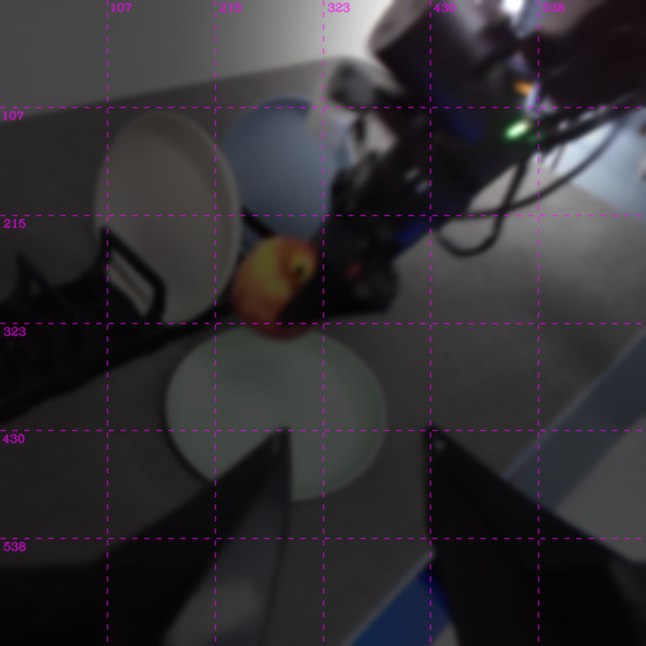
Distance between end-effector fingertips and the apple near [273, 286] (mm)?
313
